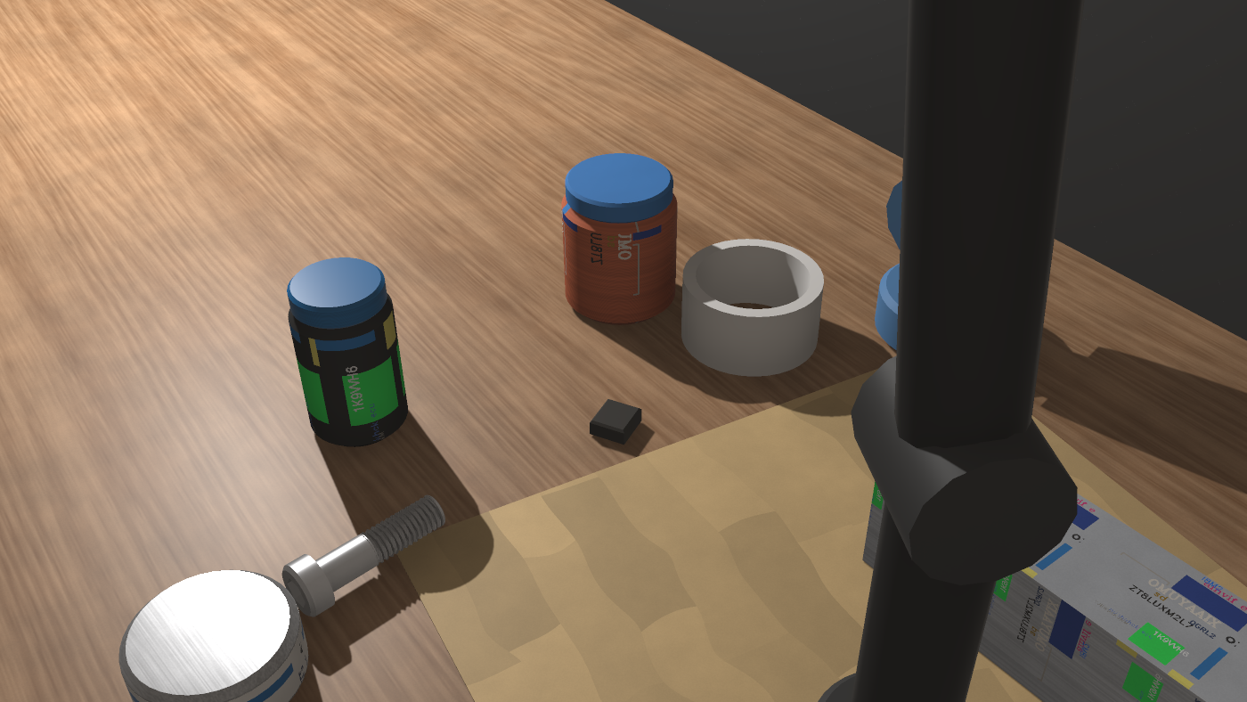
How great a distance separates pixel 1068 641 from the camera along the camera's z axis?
22.24 inches

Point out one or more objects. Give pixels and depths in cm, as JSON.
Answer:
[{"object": "block", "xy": [615, 421], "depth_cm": 74.9}, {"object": "can", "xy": [216, 642], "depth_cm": 58.6}]

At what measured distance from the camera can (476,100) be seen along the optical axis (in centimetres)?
113.6

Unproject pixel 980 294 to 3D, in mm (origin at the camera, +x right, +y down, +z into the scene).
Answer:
(108, -17, 369)

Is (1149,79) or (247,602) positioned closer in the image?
(247,602)

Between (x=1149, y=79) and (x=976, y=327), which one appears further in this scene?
(x=1149, y=79)

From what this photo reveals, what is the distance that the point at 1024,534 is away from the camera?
16.62 inches

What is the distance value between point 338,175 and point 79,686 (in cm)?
52.0

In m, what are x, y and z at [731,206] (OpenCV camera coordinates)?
(0.087, -0.116, 0.978)

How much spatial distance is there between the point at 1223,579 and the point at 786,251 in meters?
0.335

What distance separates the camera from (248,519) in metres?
0.701

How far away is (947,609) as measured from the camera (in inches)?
17.97

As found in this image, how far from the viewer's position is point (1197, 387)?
0.791 metres

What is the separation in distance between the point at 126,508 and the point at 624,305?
33.7 cm

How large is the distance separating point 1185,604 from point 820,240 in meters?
0.443

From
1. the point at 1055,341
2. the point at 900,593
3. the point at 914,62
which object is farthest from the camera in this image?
the point at 1055,341

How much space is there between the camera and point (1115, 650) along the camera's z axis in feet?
1.782

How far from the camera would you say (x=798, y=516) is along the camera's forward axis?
2.292ft
